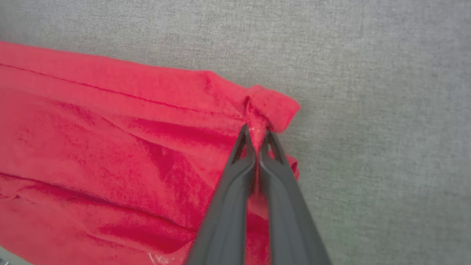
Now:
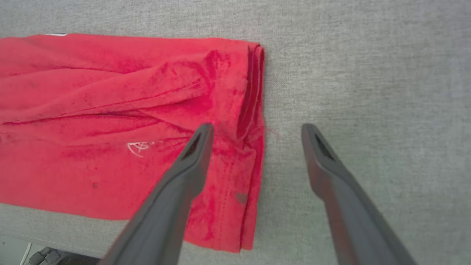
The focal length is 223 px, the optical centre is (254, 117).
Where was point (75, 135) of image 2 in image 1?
[100, 222]
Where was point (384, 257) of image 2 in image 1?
on the gripper
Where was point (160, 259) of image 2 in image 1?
on the gripper
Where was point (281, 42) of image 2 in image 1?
[318, 183]
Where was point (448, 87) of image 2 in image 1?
[470, 263]
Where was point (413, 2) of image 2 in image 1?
[457, 173]
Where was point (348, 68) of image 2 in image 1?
[380, 226]
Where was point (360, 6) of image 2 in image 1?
[404, 166]
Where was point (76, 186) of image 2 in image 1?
out of view
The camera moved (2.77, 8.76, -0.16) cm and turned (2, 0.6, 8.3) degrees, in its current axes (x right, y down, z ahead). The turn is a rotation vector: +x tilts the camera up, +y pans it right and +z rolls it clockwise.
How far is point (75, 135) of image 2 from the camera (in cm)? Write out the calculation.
Match in image 1: (100, 222)
Lens distortion: small
With the camera's turn undone = (100, 222) rotated by (-2, -0.6, -8.3) degrees = (111, 254)
Parallax in y = 254 − 135 = 119 px
Pixels from centre = 254 − 117 = 137 px
Depth = (focal length × move down − pixels from centre × move ahead) ÷ parallax = (223 × 8.76 − 137 × (-0.16)) ÷ 119 = (1953.48 − (-21.92)) ÷ 119 = 1975.4 ÷ 119 = 16.6 cm
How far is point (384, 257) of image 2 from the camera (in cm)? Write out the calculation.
Match in image 1: it moves with the camera, so can't triangulate
Estimated depth ≈ 5.5 cm
